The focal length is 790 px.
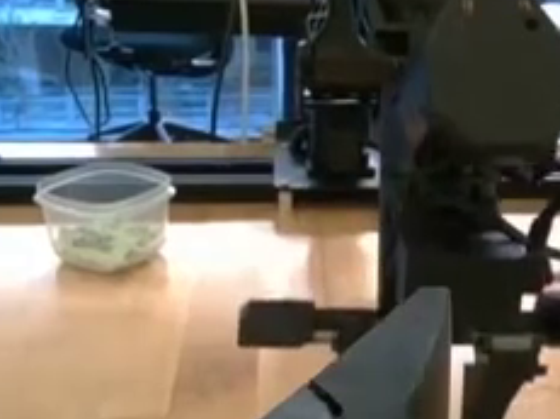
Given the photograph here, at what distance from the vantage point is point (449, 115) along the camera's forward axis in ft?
0.965

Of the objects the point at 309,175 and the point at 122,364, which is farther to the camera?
the point at 309,175

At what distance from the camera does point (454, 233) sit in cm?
32.9

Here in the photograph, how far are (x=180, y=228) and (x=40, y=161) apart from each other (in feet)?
0.612

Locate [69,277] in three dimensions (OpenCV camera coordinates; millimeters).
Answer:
(-153, 50, 629)

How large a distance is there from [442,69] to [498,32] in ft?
0.100

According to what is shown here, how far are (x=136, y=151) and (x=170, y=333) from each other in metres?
0.326

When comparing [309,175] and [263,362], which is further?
[309,175]

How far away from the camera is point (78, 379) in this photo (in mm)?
507

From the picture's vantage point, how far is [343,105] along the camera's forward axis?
0.721 metres

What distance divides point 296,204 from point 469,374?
40.2 cm

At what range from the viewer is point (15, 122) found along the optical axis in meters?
3.224

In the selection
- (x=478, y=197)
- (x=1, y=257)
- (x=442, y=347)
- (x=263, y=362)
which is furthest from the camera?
(x=1, y=257)

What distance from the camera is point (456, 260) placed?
0.313 metres

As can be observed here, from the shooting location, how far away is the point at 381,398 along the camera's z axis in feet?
0.236

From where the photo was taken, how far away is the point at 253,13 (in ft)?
3.341

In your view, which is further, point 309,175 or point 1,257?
point 309,175

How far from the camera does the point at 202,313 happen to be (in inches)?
22.68

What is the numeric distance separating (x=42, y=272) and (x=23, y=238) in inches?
2.68

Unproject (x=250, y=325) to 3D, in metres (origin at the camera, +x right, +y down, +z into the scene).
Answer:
(-0.011, 0.053, 0.371)

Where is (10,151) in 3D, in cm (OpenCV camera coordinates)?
(-25.8, -5.9, 83.6)

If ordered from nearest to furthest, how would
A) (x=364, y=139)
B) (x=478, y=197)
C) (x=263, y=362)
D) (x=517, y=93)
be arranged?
1. (x=517, y=93)
2. (x=478, y=197)
3. (x=263, y=362)
4. (x=364, y=139)

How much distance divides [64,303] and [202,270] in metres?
0.102
